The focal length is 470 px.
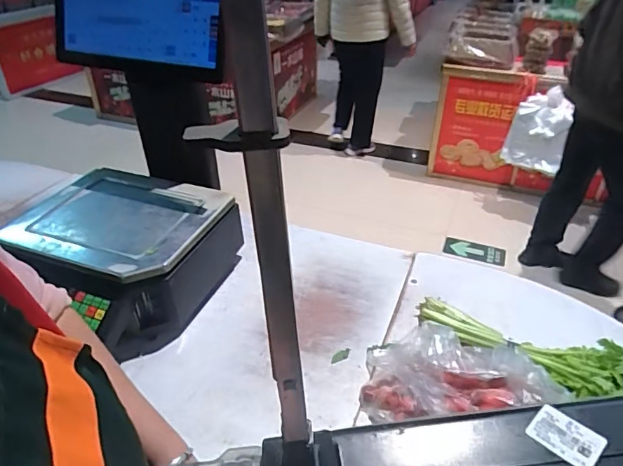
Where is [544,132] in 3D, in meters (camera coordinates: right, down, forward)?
(1.045, -0.451, 2.116)

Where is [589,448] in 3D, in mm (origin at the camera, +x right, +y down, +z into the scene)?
(171, 133, 296)

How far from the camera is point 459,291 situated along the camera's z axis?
944 millimetres

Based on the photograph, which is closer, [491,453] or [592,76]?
[491,453]

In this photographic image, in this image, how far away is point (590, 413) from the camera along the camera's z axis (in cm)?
31.6

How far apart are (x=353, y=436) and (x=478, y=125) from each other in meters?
2.471

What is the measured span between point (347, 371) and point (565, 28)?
209.5 cm

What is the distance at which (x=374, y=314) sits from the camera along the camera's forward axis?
89.0cm

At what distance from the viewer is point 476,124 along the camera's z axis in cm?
251.7

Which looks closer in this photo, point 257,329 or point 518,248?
point 257,329

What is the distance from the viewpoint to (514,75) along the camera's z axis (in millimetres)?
2214

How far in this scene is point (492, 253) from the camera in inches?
89.00

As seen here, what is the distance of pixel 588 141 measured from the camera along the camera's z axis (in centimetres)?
178.0

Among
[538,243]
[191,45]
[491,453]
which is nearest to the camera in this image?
[491,453]

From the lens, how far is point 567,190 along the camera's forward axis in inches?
81.54

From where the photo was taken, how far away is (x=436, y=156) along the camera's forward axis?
2789 millimetres

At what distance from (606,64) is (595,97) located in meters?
0.131

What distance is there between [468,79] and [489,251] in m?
0.876

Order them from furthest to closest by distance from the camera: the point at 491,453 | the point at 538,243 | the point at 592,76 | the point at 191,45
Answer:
1. the point at 538,243
2. the point at 592,76
3. the point at 191,45
4. the point at 491,453

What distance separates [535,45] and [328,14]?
1166 mm

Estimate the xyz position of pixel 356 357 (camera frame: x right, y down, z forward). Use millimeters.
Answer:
(75, 211, 806)

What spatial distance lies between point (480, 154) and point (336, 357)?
6.867 ft

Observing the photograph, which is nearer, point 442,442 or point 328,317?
point 442,442
